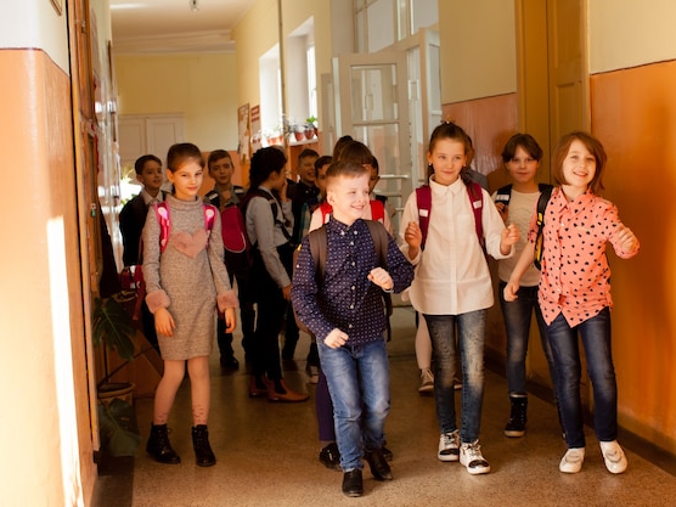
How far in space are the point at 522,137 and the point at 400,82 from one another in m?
4.16

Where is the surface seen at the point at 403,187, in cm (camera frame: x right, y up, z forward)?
(57, 57, 890)

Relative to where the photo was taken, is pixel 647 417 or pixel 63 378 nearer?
pixel 63 378

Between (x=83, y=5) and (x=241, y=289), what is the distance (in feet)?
5.60

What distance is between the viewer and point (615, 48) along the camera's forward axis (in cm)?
452

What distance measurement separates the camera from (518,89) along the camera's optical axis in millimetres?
5822

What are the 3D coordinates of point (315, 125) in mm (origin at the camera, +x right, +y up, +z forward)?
(-272, 1542, 12275)

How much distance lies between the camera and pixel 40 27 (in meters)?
3.02

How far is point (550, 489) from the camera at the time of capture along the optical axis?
13.0ft

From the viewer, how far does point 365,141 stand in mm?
8858

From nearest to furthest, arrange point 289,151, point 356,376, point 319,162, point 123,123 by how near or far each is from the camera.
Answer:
point 356,376
point 319,162
point 289,151
point 123,123

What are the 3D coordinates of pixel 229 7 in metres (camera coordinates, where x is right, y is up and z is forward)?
(-1.76, 3.97, 16.45)

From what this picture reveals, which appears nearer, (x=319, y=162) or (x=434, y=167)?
(x=434, y=167)

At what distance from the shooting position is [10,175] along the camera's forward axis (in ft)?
9.61

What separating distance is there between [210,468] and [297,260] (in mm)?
1117

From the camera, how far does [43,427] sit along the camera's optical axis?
120 inches

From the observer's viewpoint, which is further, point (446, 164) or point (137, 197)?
point (137, 197)

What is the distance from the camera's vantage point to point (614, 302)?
4.68 metres

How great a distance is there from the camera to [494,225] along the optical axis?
424 cm

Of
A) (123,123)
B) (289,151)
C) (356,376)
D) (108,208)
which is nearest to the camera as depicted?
(356,376)

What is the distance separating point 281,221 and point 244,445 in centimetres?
136

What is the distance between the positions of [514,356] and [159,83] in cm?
1860

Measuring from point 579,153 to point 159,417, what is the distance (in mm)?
2151
